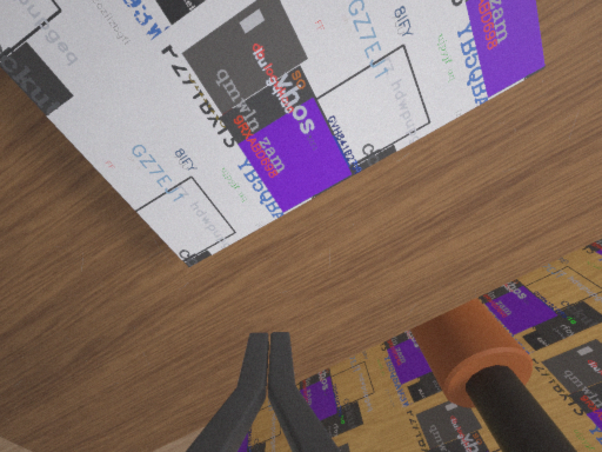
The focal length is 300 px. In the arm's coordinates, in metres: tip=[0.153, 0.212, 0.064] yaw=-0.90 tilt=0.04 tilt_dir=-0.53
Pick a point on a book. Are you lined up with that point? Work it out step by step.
Book: pixel (255, 93)
Going straight down, the gripper lands at: (271, 236)
Gap right in the picture ≈ -0.004 m
Gap up in the picture ≈ 0.099 m
Picture right, in the arm's axes = (cos(yaw), sin(yaw)) = (cos(-0.90), sin(-0.90)) = (0.622, -0.783)
Picture up, in the arm's axes = (-sin(yaw), cos(yaw)) = (0.783, 0.622)
Move = gap right · picture right + gap up · picture up = -0.004 · (0.622, -0.783) + 0.099 · (0.783, 0.622) = (0.075, 0.065) m
New position = tip + move = (0.153, 0.212) + (0.075, 0.065) = (0.228, 0.277) m
Length of the move = √(0.075² + 0.065²) = 0.099 m
Lined up (within 0.02 m)? 0.099 ≥ 0.02, so no
